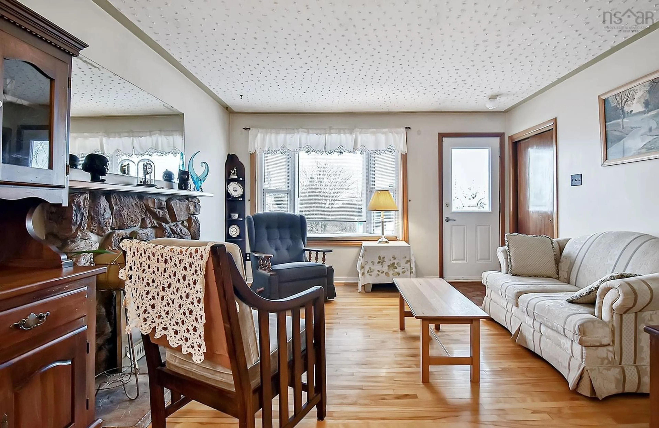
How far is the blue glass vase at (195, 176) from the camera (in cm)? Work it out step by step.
Edges: (191, 155), (202, 191)
Real size ≈ 36.7 cm
Size in the image = √((202 - 191)² + (191 - 155)²) = 38 px
Focal length ≈ 320 px
Depth = focal length · real size / size in the image = 320 · 36.7 / 38 = 309.1 cm
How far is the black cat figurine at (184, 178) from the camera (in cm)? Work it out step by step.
Edges: (183, 170), (183, 189)
Real size ≈ 18.4 cm
Size in the image = 189 - 170 = 19 px
Depth = focal length · real size / size in the image = 320 · 18.4 / 19 = 309.9 cm
